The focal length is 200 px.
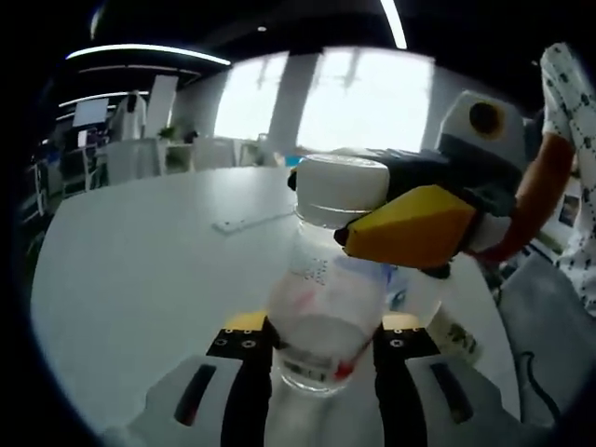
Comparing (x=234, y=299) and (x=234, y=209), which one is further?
(x=234, y=209)

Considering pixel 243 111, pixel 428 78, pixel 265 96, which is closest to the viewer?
pixel 428 78

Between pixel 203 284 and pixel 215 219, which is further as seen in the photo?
pixel 215 219

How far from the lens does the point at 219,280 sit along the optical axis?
0.236m

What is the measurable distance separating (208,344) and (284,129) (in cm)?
319.8

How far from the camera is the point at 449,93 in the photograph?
163.6 centimetres

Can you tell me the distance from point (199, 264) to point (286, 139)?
9.889 ft

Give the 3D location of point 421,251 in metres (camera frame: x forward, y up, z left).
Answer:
(0.062, -0.008, -0.037)

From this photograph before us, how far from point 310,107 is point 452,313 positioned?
304.7 cm

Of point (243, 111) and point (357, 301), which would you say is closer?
point (357, 301)

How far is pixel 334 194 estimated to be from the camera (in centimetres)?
6.2

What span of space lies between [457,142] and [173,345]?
0.301 m

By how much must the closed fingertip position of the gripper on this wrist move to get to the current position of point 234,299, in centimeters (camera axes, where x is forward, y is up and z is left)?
(9.1, -3.5, 9.8)

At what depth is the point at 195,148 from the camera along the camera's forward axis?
1.147 m

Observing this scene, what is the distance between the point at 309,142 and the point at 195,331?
2921 mm

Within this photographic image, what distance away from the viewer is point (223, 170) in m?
0.873

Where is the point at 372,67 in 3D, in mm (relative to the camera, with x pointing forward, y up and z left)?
(1991, 2266, -786)

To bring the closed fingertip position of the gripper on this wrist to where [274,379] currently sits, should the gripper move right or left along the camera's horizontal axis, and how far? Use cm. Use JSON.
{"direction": "left", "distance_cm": 3.6}

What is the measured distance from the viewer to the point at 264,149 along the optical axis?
1.770 metres

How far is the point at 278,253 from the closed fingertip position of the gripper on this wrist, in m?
0.219

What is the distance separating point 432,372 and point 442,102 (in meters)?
2.809

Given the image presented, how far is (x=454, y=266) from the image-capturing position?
438 millimetres

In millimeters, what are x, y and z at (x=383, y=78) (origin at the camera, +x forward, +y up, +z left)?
(1992, 2044, -901)

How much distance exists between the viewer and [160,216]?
0.338 metres

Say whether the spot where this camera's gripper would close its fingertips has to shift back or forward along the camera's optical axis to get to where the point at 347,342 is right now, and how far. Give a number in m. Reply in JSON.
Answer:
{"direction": "back", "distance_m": 0.047}

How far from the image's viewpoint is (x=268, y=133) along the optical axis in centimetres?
296.3

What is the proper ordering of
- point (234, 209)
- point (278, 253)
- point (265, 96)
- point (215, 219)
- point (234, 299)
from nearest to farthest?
point (234, 299) < point (278, 253) < point (215, 219) < point (234, 209) < point (265, 96)
